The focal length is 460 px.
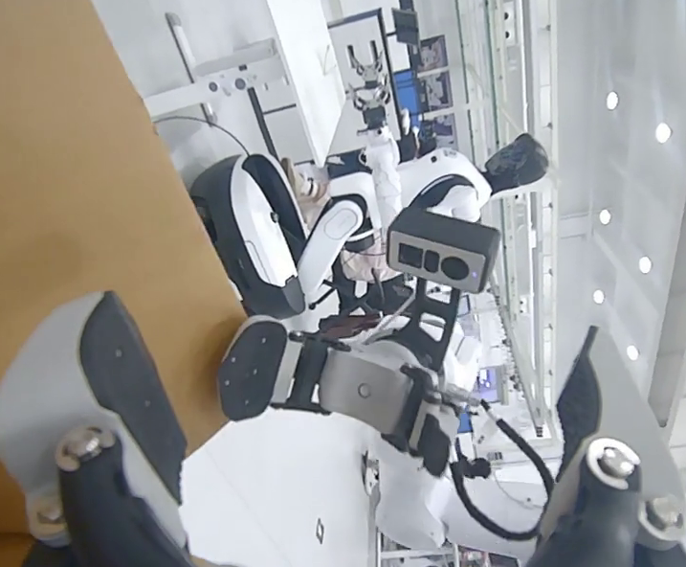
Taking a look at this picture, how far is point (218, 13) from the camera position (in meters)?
2.57

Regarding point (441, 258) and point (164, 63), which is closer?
point (441, 258)

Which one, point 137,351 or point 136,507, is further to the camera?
point 137,351

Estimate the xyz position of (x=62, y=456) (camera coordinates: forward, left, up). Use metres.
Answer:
(0.075, 0.047, -0.029)

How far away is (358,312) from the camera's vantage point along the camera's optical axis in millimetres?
2904

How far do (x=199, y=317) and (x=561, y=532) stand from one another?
0.20 m

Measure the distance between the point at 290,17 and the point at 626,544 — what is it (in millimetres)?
1604

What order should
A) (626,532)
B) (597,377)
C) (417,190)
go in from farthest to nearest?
(417,190) → (597,377) → (626,532)

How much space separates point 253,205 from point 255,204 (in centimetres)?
1.6

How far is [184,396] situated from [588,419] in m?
0.20

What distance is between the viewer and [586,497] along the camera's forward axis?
7.3 cm

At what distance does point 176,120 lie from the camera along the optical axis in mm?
1958

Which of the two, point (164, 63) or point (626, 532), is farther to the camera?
point (164, 63)

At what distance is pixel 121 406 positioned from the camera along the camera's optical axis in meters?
0.09

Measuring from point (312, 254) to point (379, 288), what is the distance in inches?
34.36

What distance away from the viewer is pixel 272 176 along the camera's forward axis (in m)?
2.07

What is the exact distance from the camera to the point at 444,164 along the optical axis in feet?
6.01

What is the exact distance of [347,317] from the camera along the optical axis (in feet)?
9.36

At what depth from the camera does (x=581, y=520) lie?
6.9 cm

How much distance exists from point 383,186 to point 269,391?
135.5cm

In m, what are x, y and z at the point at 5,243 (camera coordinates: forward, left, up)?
(0.175, 0.130, 0.015)

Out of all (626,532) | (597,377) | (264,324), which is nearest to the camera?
(626,532)

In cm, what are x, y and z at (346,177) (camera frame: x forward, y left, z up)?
(199.7, -2.0, 45.6)
